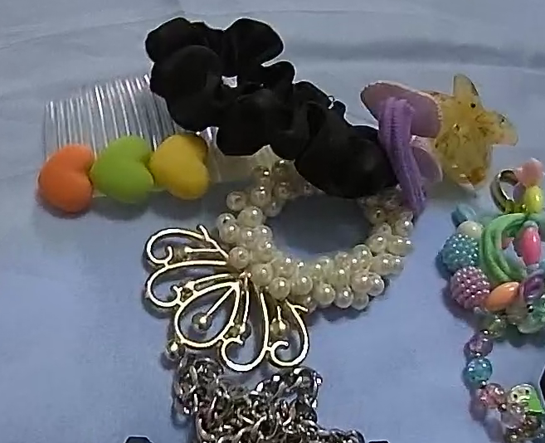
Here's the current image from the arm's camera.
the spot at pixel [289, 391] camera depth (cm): 13
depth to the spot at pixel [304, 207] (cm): 16
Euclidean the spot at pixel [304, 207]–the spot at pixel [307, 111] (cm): 3
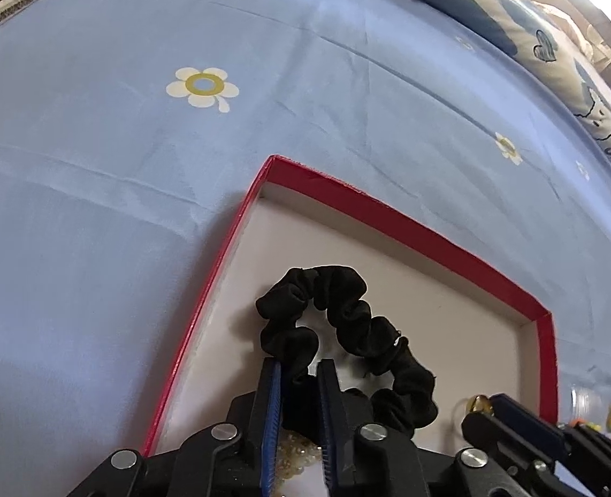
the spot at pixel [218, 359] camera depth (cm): 12
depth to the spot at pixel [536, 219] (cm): 27
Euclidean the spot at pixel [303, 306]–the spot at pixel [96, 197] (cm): 11
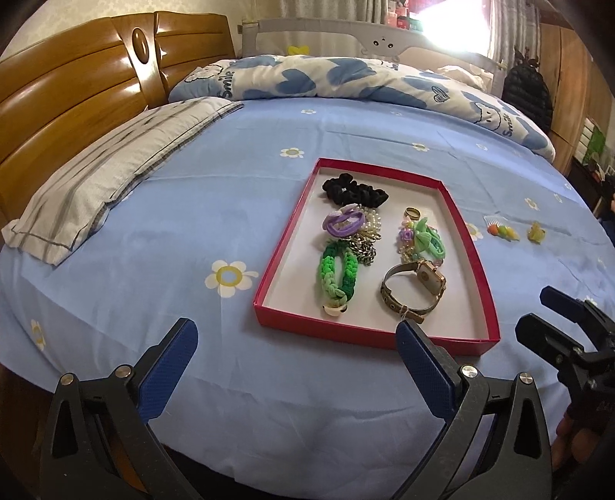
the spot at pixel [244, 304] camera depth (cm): 20
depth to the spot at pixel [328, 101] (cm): 73
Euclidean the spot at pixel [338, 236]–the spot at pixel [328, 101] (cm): 73
